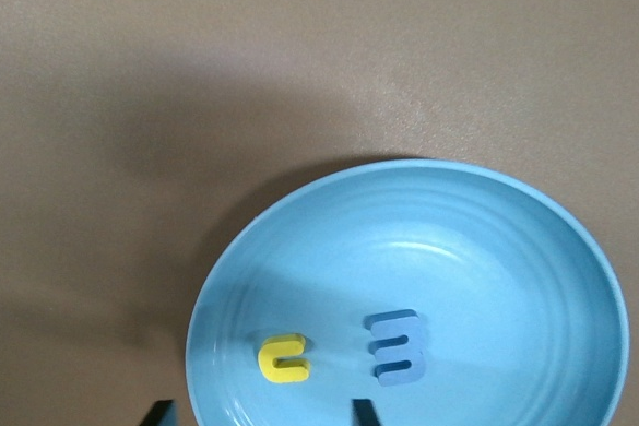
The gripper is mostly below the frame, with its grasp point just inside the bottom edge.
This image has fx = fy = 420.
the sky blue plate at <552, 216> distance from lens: 170 mm
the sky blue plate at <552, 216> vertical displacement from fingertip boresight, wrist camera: up 76 mm
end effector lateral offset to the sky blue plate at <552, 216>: right 116 mm
